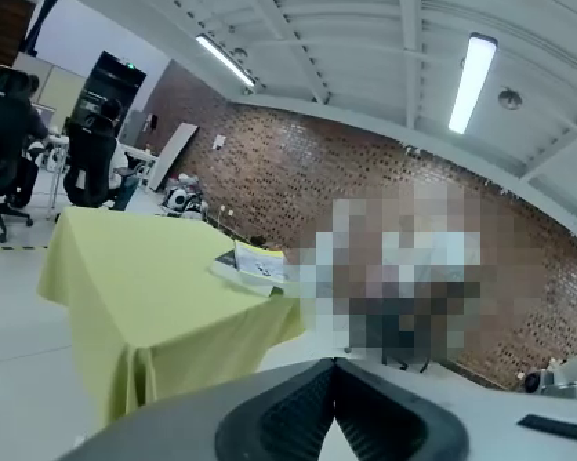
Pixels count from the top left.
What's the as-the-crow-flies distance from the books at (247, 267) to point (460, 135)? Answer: About 3.36 m.
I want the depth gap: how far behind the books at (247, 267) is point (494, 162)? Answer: About 1.40 m.
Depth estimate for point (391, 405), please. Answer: About 0.06 m.
